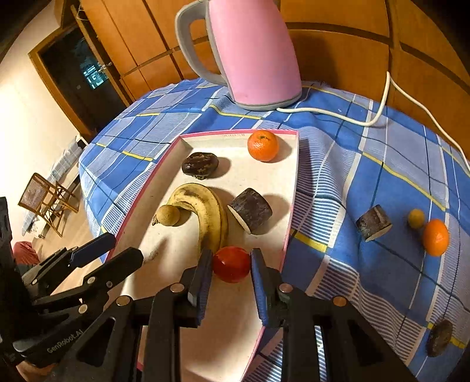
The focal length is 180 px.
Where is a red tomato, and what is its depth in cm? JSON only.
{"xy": [232, 264], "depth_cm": 11.3}
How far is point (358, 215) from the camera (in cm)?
15.4
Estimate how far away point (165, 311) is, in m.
0.062
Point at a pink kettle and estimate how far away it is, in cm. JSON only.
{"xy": [250, 50], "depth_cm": 20.2}
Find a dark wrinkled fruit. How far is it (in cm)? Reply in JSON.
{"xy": [200, 164], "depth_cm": 21.0}
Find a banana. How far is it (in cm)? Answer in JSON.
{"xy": [206, 212], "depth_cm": 17.2}
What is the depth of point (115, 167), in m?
0.357
